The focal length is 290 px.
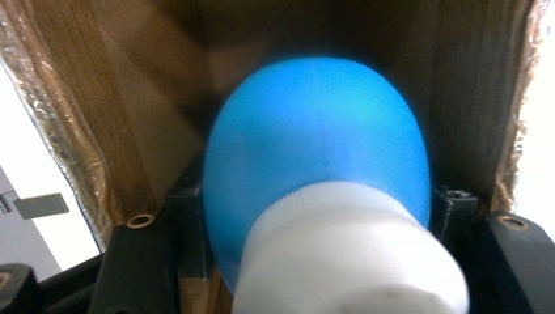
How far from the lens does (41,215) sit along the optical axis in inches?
10.72

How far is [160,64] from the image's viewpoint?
109 millimetres

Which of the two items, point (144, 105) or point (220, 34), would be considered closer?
point (144, 105)

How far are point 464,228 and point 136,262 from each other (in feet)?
0.266

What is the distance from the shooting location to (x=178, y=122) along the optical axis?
12.1cm

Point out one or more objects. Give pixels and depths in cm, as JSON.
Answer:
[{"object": "blue bulb", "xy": [317, 143], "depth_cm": 6.8}]

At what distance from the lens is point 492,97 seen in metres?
0.072

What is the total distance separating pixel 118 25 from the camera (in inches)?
3.19

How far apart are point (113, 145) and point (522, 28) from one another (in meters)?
0.099

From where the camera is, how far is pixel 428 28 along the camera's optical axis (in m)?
0.093

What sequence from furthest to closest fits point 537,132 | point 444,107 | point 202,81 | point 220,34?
1. point 537,132
2. point 220,34
3. point 202,81
4. point 444,107

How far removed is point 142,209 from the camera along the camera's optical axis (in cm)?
7.4

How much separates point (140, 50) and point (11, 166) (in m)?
0.254

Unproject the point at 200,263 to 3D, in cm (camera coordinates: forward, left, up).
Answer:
(7.9, 2.1, -3.0)

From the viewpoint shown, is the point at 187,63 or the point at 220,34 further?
the point at 220,34

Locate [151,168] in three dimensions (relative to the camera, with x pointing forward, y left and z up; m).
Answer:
(0.081, 0.036, -0.003)

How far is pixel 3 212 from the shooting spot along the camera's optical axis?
0.272m
